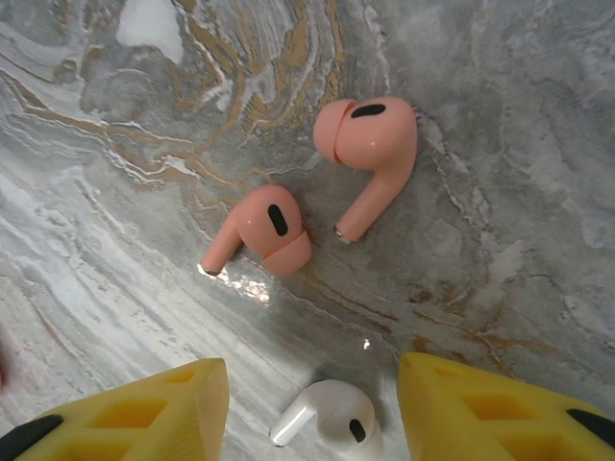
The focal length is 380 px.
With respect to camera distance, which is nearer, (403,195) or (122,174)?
(403,195)

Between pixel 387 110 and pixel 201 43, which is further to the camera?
pixel 201 43

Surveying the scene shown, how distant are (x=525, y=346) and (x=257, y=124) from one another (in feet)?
0.266

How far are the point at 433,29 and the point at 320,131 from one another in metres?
0.031

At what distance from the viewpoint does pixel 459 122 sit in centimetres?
7.8

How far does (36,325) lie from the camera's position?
13.8 centimetres

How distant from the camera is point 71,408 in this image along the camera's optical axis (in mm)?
67

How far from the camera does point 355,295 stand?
0.094 m

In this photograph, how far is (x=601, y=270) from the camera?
0.075 metres

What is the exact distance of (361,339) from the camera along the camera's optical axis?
9.6 centimetres

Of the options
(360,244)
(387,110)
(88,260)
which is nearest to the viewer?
(387,110)

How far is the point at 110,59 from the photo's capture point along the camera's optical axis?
10.3 centimetres

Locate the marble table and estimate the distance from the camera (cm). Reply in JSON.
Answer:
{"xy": [499, 240], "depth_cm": 8.0}

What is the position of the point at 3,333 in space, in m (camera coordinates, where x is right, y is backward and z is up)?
(-0.120, -0.146, -0.041)

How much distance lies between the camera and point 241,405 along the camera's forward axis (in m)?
0.114

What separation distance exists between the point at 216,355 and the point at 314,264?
45mm

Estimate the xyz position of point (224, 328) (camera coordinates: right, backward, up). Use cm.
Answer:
(-2.5, -11.0, -2.9)

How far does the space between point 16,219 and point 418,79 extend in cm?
13.8
